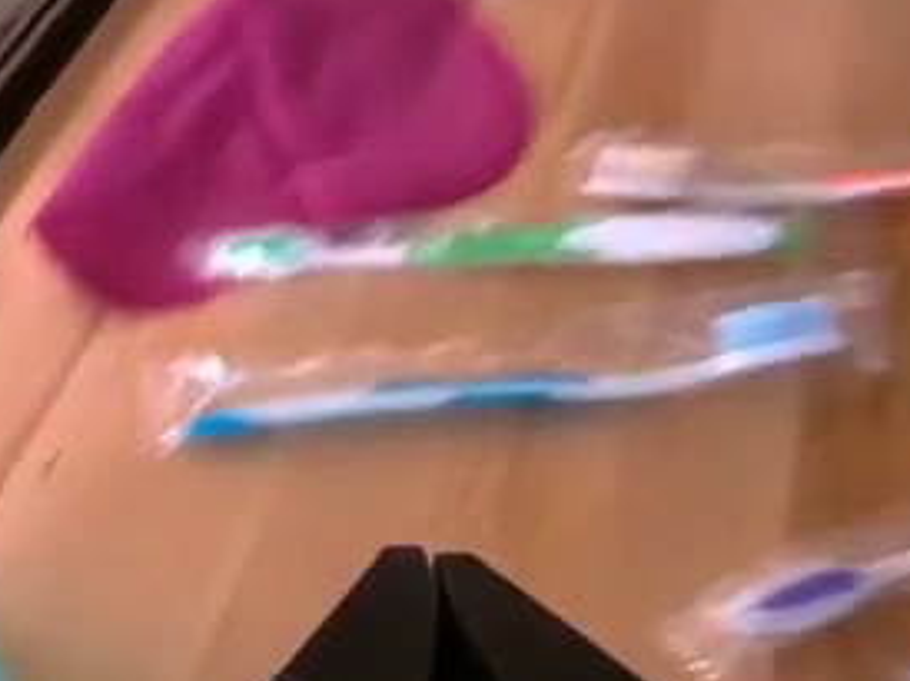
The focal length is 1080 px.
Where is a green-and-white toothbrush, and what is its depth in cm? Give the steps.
Position in the image: (672, 237)
Edge pixels: (203, 256), (794, 232)
Span in the image = sqrt((794 - 203)**2 + (256 - 232)**2) = 591 px
Real span ~ 19.1 cm
Depth = focal length * real span / span in the image = 1080 * 19.1 / 591 = 34.9 cm
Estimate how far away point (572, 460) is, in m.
0.289
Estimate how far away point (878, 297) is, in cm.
29.8
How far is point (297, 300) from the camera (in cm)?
35.5
